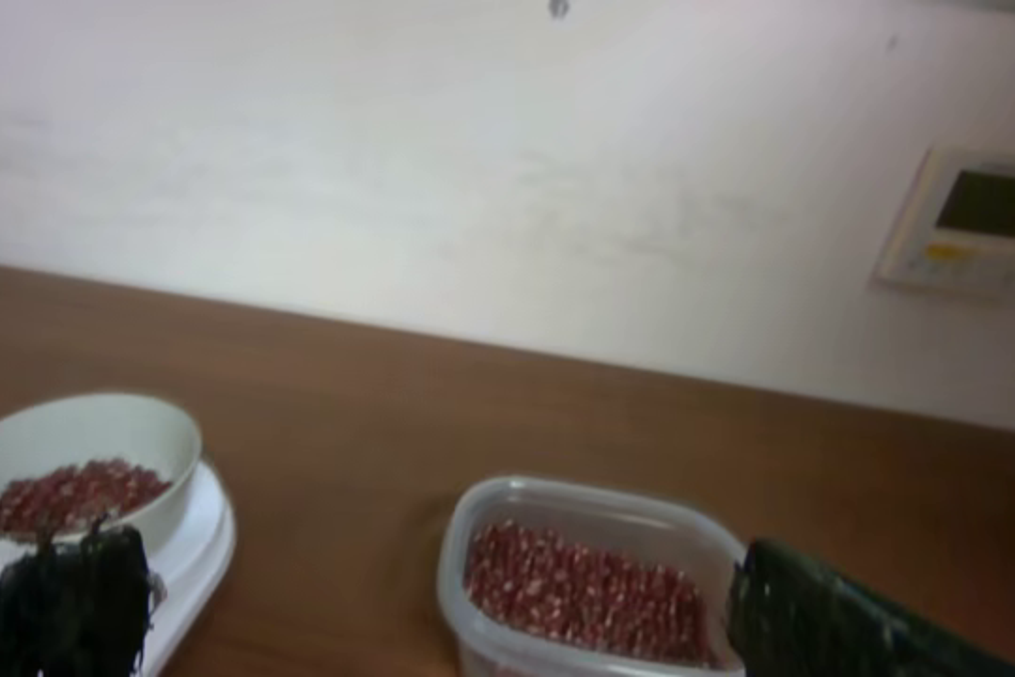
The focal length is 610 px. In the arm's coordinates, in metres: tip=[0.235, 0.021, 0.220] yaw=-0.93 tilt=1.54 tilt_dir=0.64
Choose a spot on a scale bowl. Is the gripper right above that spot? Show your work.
Scale bowl: at (70, 429)
Spot straight below the gripper: below the picture
Offset right in the picture ≈ -0.213 m
Offset up in the picture ≈ 0.228 m
Picture right, in the arm's axes = (cos(yaw), sin(yaw)) = (cos(-0.93), sin(-0.93)) = (0.598, -0.802)
Picture up, in the arm's axes = (-sin(yaw), cos(yaw)) = (0.802, 0.598)
Move = offset right × picture right + offset up × picture up = -0.213 × (0.598, -0.802) + 0.228 × (0.802, 0.598) = (0.055, 0.307) m
Goal = tip + move = (0.235, 0.021) + (0.055, 0.307) = (0.290, 0.328) m
Distance to move = √(0.055² + 0.307²) = 0.312 m
Lined up (within 0.02 m)? 0.312 ≥ 0.02, so no
